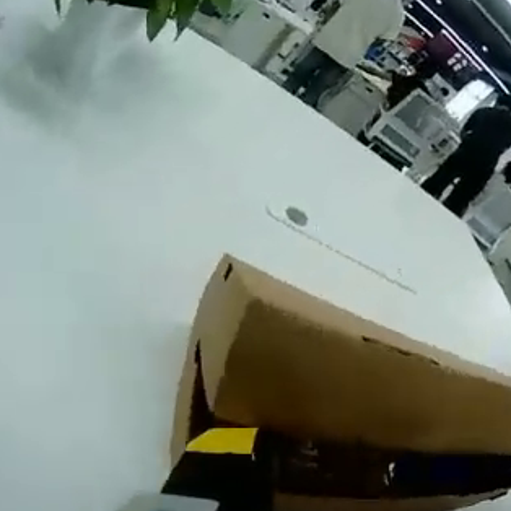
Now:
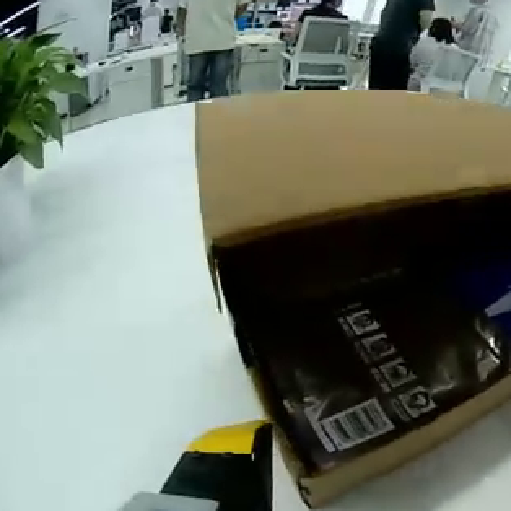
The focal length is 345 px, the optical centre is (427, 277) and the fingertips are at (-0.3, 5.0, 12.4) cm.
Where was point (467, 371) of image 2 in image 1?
[359, 477]
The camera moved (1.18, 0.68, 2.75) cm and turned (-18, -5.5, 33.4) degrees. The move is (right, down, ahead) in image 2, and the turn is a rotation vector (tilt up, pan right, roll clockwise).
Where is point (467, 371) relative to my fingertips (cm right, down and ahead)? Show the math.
In image 1: (359, 477)
Lens distortion: too large to triangulate
Depth by eye: about 21.2 cm
Right of the camera: about 2.6 cm
Down from the camera: about 6.0 cm
From the fingertips = (right, down, depth) - fingertips = (2.6, 6.0, 21.2) - (-0.3, 5.0, 12.4) = (2.9, 1.0, 8.8) cm
Between the fingers? no
